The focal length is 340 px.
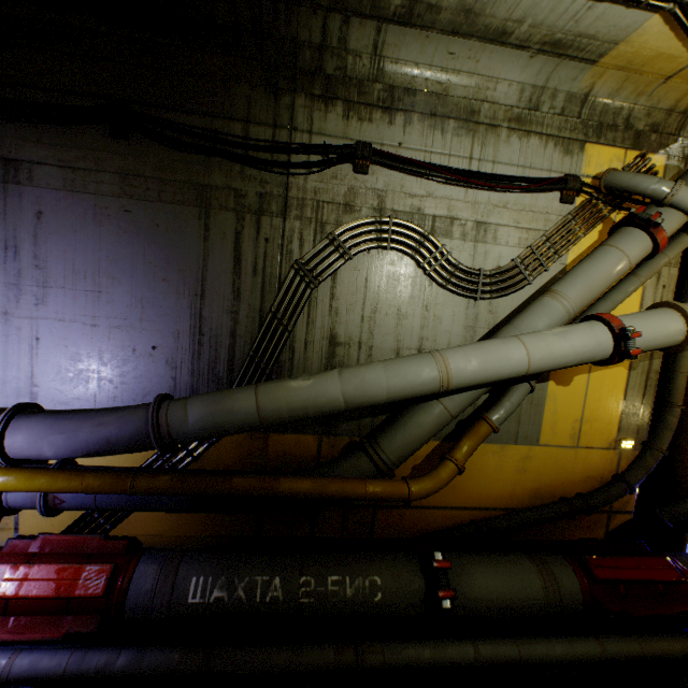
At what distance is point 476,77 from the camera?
4.56m

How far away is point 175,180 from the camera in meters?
4.35

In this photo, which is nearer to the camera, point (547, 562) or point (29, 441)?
point (29, 441)

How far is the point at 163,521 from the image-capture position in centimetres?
480

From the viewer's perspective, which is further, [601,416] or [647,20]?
[601,416]

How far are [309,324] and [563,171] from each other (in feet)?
13.9

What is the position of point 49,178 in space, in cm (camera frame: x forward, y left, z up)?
(419, 358, 201)

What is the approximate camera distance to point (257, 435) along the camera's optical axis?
15.8 ft

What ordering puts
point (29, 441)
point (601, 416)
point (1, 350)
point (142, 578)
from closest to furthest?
1. point (29, 441)
2. point (142, 578)
3. point (1, 350)
4. point (601, 416)

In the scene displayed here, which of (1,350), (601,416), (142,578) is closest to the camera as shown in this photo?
(142,578)

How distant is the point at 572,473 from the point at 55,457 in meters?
6.88

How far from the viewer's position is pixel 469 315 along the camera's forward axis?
4984 millimetres

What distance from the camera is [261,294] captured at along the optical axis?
182 inches

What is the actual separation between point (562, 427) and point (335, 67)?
6.05 metres

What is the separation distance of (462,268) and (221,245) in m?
3.28

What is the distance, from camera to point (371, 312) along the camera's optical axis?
482cm

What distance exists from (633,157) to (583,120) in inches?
37.7

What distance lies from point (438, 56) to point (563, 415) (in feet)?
17.5

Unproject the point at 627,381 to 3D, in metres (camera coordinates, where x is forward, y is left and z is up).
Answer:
(5.40, -4.45, -0.58)

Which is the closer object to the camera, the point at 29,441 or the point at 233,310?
the point at 29,441

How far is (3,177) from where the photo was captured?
4129 mm

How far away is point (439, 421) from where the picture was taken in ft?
14.2

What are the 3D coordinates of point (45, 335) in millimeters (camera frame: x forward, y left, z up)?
(4367, 3787, 102)
